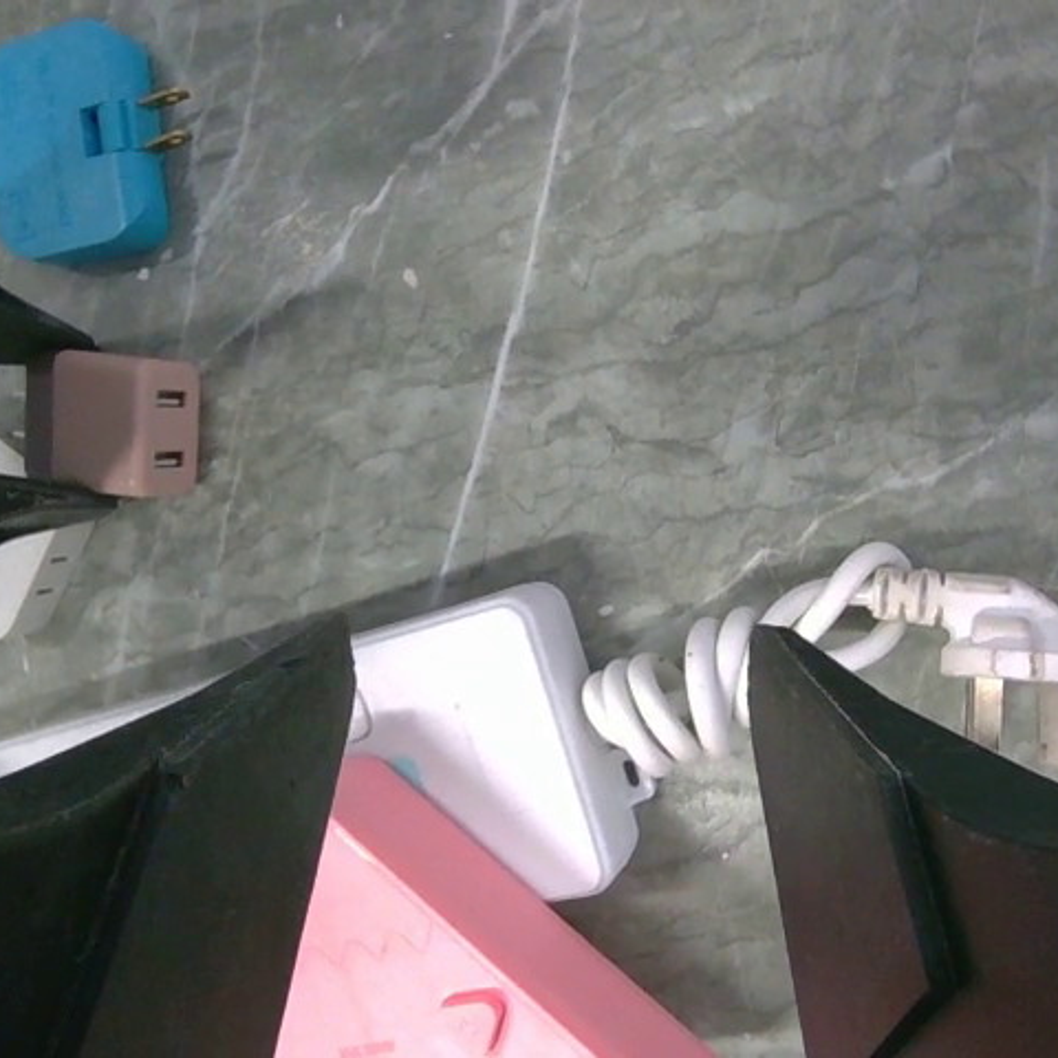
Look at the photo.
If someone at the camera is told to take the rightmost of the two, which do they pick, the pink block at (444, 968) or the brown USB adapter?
the pink block

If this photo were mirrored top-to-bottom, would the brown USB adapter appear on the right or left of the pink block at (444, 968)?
left

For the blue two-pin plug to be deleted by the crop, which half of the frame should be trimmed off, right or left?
left

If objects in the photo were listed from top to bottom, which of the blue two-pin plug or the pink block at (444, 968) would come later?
the pink block

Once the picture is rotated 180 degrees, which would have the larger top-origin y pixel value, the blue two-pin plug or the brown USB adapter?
the blue two-pin plug

